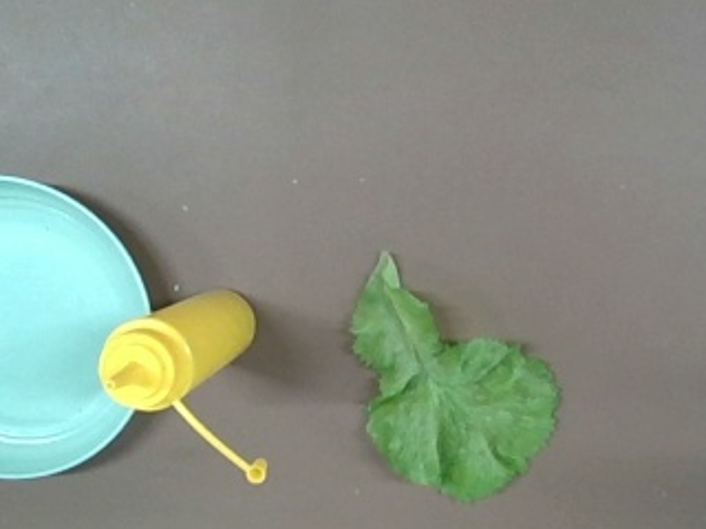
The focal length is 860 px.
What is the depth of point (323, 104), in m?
0.542
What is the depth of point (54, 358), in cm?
56.5
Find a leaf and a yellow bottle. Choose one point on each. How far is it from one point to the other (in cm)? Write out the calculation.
Leaf: pixel (460, 417), depth ≈ 55.7 cm
Yellow bottle: pixel (162, 355), depth ≈ 41.5 cm
Difference across the image ≈ 15.8 cm
Depth difference = 55.7 - 41.5 = 14.2 cm
Total distance = √(difference across the image² + depth difference²) = √(15.8² + 14.2²) = 21.2 cm
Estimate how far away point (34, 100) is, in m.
0.549
